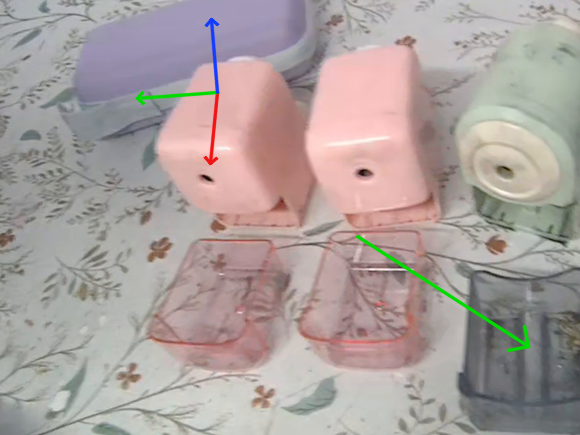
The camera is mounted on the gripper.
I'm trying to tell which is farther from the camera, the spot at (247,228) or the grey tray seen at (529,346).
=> spot at (247,228)
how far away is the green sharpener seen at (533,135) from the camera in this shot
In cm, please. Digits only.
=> 23.1
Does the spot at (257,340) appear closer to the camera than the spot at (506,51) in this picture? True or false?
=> False
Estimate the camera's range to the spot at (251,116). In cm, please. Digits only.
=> 31.7
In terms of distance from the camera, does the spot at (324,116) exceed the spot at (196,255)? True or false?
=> False
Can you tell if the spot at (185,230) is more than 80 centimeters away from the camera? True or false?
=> False
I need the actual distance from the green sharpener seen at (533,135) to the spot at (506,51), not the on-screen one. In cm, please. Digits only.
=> 4.7
